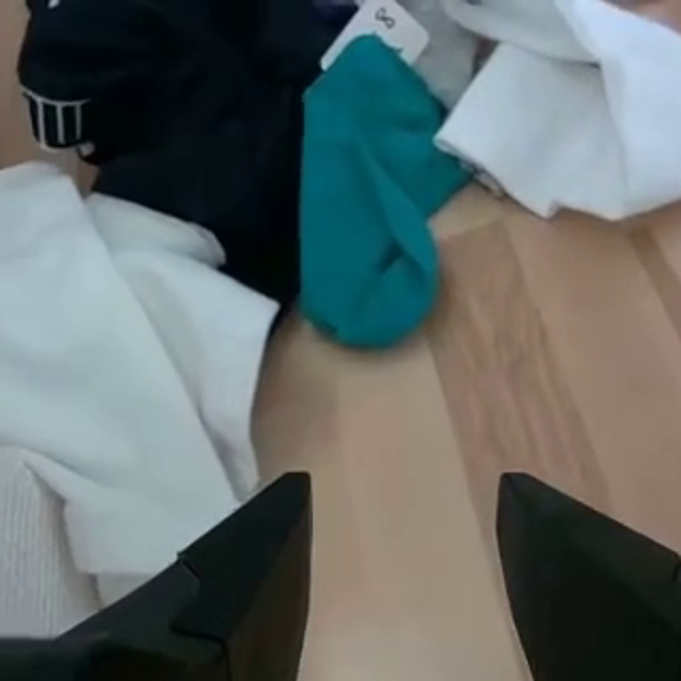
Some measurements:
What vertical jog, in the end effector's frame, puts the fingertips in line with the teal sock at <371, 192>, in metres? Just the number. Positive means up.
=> 0.033
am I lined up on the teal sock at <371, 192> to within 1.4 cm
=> no
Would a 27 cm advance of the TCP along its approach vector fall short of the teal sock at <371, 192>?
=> no
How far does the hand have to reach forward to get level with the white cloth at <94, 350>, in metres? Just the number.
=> 0.150
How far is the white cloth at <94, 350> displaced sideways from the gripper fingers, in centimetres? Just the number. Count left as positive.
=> 10.4
